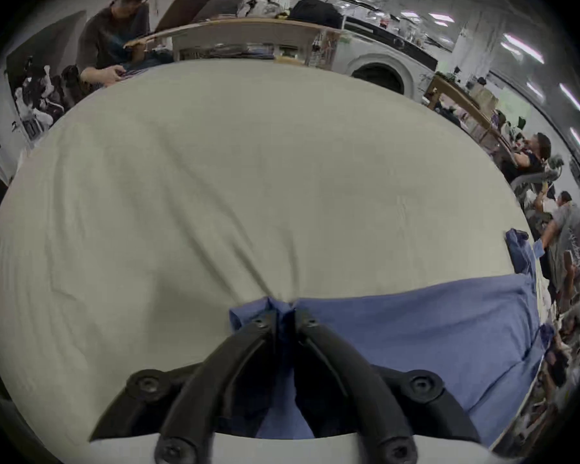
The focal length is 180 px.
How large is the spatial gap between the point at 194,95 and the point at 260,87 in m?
0.116

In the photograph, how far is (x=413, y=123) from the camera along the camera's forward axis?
326mm

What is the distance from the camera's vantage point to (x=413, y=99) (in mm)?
739

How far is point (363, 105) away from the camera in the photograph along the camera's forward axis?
29.7cm

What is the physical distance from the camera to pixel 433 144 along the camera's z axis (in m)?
0.282

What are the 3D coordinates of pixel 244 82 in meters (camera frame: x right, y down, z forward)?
(-0.085, -0.286, 0.267)

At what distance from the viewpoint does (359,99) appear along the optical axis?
1.025ft

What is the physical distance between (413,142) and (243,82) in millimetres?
334

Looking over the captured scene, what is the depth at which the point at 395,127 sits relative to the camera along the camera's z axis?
267mm

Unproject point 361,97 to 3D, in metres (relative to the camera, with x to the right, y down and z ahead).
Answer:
(0.167, -0.306, 0.328)

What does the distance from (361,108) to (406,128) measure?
0.103 meters

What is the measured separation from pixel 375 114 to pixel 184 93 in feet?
1.153

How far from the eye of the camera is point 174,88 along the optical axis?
238mm

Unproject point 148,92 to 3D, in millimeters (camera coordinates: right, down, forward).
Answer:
(-288, -287, 226)

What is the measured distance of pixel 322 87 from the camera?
31.2cm

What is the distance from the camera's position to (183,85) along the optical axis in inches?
9.77
